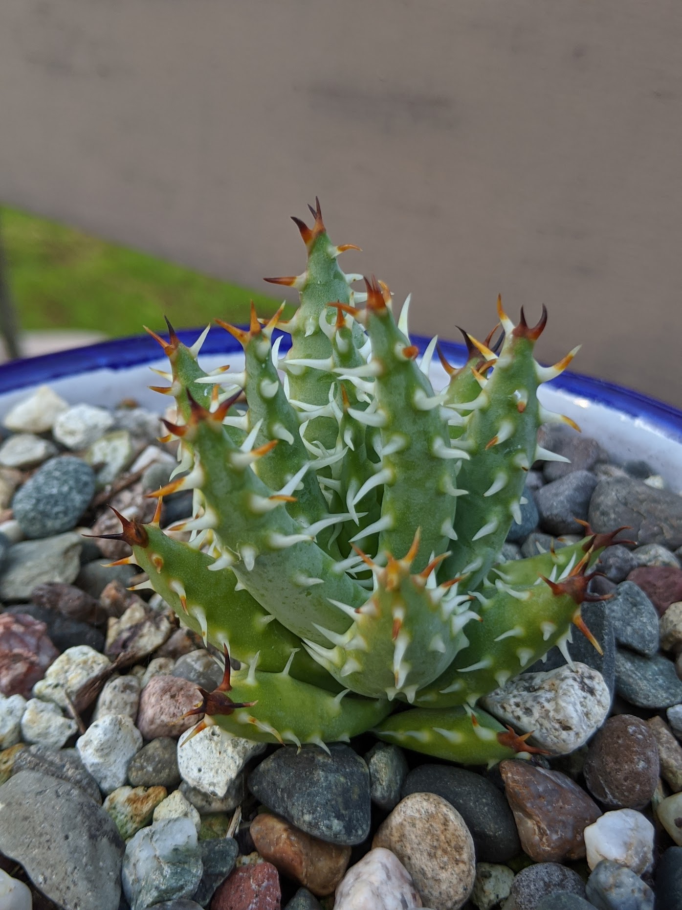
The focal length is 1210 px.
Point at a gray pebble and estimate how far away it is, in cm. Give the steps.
Position in the image: (318, 791)
Opposite edges: (258, 765), (369, 813)
Size in pixels = √((369 - 258)² + (813 - 765)²) = 121 px
True size ≈ 1.7 cm
Depth = focal length × true size / size in pixels = 1210 × 1.7 / 121 = 17.0 cm
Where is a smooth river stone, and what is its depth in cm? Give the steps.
Position in the image: (547, 811)
Opposite edges: (512, 759), (580, 858)
Size in pixels = √((580 - 512)² + (858 - 759)²) = 120 px
True size ≈ 1.7 cm
Depth = focal length × true size / size in pixels = 1210 × 1.7 / 120 = 17.1 cm
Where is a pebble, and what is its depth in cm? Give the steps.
Position in the image: (555, 704)
Opposite edges: (484, 707), (609, 704)
Size in pixels = √((609 - 484)² + (707 - 704)²) = 125 px
True size ≈ 1.8 cm
Depth = focal length × true size / size in pixels = 1210 × 1.8 / 125 = 17.4 cm
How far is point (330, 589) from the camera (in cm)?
15.8
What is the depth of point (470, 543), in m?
0.174
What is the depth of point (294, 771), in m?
0.168
